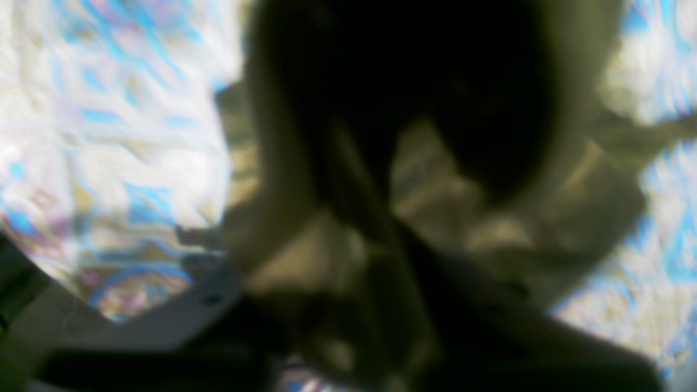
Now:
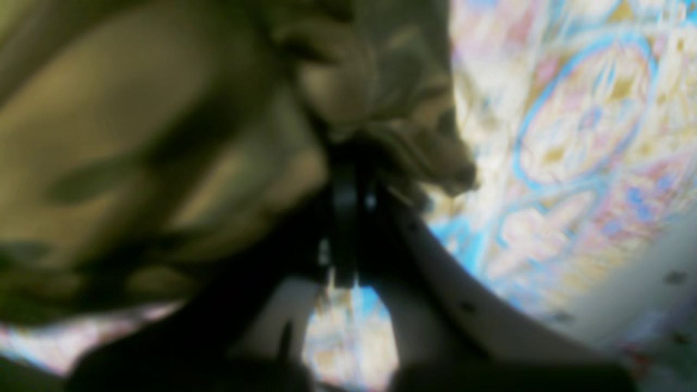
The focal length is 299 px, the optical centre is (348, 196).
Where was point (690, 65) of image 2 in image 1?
[653, 305]
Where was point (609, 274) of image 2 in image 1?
out of view
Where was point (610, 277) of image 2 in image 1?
out of view
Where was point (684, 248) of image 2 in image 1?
out of view
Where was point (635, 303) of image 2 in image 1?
out of view
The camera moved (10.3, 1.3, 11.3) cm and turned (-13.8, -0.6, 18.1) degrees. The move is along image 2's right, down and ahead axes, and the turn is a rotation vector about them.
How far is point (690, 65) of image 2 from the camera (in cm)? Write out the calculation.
In image 1: (653, 305)
Lens distortion: too large to triangulate
Estimated depth ≈ 15.3 cm
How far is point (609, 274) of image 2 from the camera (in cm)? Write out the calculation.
In image 1: out of view, so can't triangulate
Estimated depth ≈ 27.4 cm
